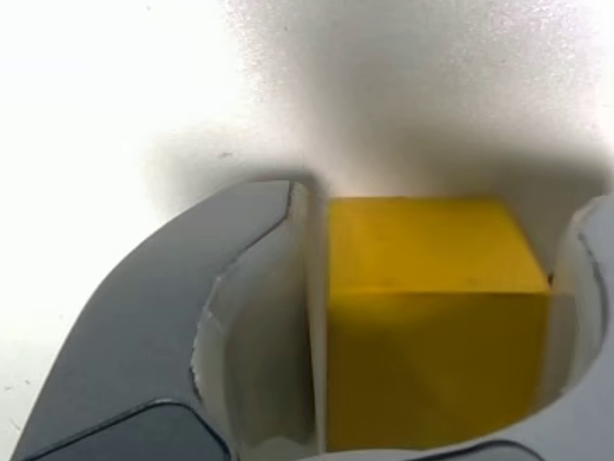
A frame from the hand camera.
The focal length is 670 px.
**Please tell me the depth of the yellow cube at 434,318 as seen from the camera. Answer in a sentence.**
Its depth is about 0.12 m.

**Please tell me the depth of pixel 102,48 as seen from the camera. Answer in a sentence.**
Its depth is about 0.14 m.

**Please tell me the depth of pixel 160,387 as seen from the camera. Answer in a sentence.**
Its depth is about 0.08 m.

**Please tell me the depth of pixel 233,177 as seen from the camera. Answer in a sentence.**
Its depth is about 0.15 m.

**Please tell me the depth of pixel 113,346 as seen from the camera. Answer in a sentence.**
Its depth is about 0.08 m.

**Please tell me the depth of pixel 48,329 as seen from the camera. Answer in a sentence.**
Its depth is about 0.17 m.

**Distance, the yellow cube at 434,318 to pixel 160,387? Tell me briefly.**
Looks like 0.06 m.

